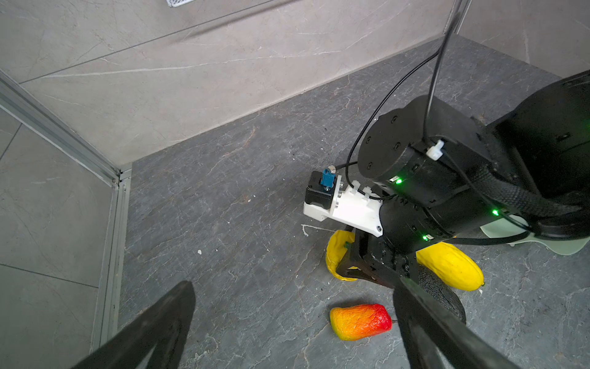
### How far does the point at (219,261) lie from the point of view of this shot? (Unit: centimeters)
38.2 centimeters

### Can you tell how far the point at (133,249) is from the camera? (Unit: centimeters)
42.5 centimeters

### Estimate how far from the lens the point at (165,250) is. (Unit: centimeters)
41.3 centimeters

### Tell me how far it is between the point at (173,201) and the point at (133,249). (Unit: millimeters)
114 millimeters

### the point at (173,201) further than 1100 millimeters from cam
no

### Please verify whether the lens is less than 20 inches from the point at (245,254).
yes

